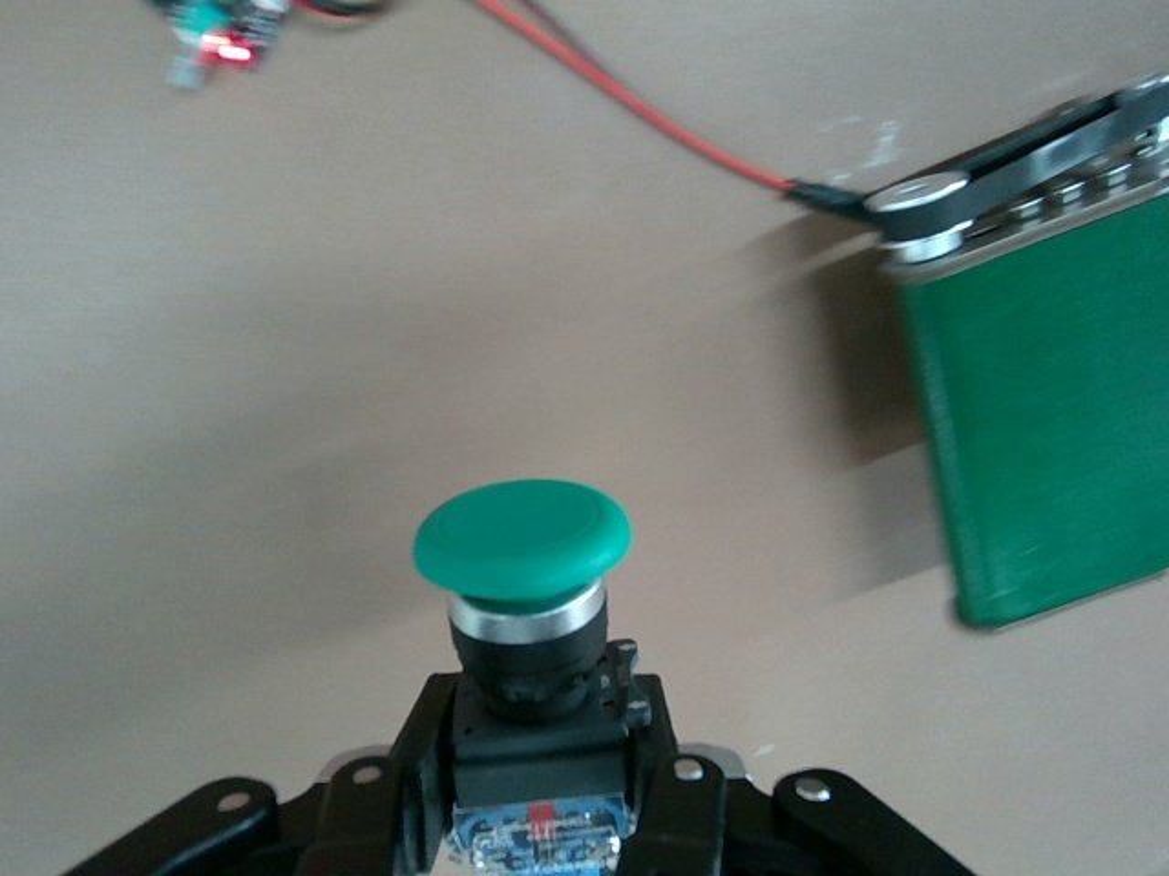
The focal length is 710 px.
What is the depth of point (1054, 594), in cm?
27.8
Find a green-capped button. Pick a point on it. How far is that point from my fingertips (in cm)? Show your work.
Where the fingertips would meet: at (545, 713), depth ≈ 16.4 cm
Green-capped button: at (517, 539), depth ≈ 11.7 cm
Forward = object depth - fingertip depth = 11.7 - 16.4 = -4.7 cm
Right of the fingertips ≈ -0.2 cm
Down from the fingertips ≈ -4.7 cm
Straight-line distance = √(forward² + right² + down²) = √((-4.7)² + (-0.2)² + (-4.7)²) = 6.6 cm
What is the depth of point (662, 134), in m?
0.262
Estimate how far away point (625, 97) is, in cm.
25.5
